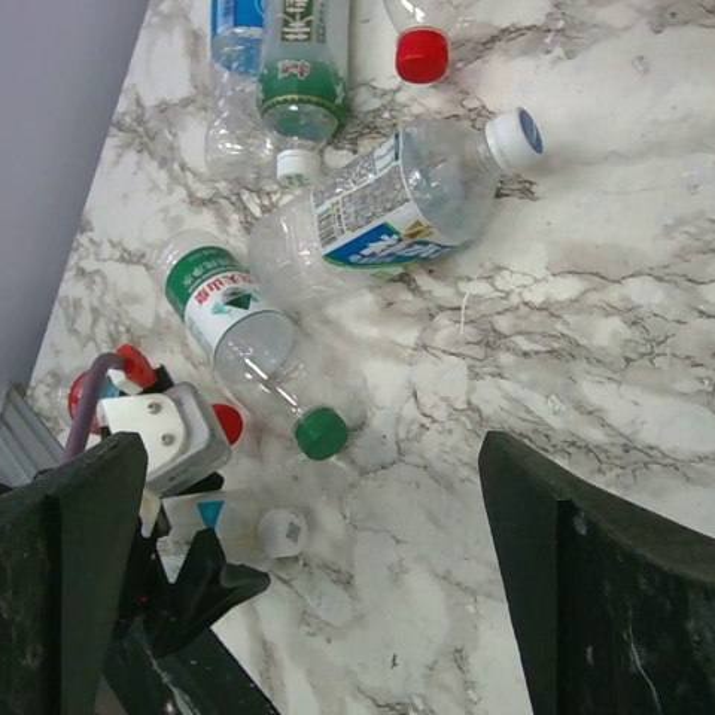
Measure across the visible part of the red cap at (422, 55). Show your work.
True span ≈ 3.1 cm
Edges: (396, 55), (449, 55)
Apparent span = 449 - 396 = 53 px
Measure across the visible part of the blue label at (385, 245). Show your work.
True span ≈ 5.9 cm
Edges: (341, 245), (444, 245)
Apparent span = 444 - 341 = 103 px
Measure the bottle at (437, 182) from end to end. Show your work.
True span ≈ 19.3 cm
Edges: (254, 279), (537, 131)
Apparent span = √((537 - 254)² + (279 - 131)²) = 319 px
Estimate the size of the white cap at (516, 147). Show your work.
True span ≈ 2.9 cm
Edges: (501, 115), (526, 166)
Apparent span = √((526 - 501)² + (166 - 115)²) = 57 px
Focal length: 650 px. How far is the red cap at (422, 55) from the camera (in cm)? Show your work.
Depth = focal length · true span / apparent span = 650 · 3.1 / 53 = 38.0 cm
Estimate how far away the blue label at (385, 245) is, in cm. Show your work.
Depth = focal length · true span / apparent span = 650 · 5.9 / 103 = 37.2 cm
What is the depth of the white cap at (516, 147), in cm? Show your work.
Depth = focal length · true span / apparent span = 650 · 2.9 / 57 = 33.1 cm
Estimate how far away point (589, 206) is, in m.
0.34
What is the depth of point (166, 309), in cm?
60.3
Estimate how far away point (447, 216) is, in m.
0.35
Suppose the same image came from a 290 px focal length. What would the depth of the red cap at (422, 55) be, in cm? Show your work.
Depth = focal length · true span / apparent span = 290 · 3.1 / 53 = 17.0 cm
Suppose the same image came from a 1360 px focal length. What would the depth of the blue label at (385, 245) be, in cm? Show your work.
Depth = focal length · true span / apparent span = 1360 · 5.9 / 103 = 77.9 cm
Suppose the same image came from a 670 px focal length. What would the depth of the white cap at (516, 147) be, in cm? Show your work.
Depth = focal length · true span / apparent span = 670 · 2.9 / 57 = 34.1 cm
